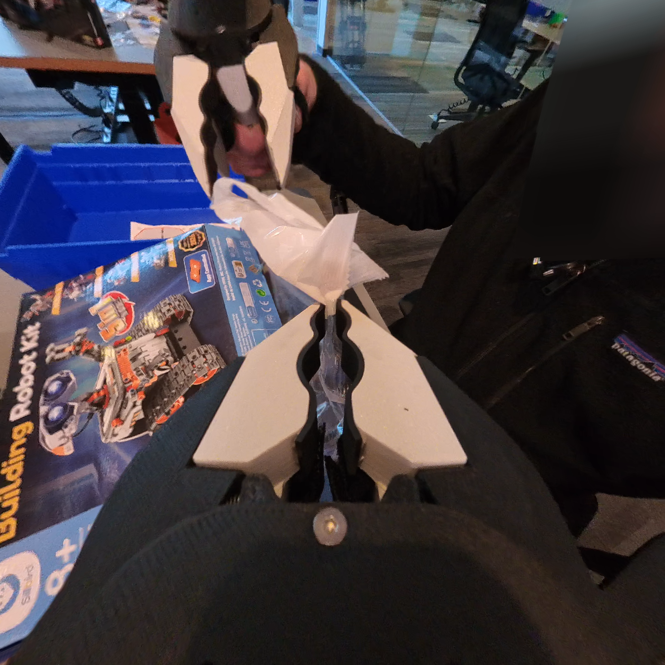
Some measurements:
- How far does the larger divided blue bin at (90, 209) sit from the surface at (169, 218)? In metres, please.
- 0.121 metres
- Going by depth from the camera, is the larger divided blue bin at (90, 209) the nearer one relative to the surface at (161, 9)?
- yes
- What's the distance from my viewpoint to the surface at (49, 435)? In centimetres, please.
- 23.7 centimetres
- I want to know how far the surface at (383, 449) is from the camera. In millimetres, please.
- 66 millimetres
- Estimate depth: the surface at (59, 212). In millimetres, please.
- 429 millimetres
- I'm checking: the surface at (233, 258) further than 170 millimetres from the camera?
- yes
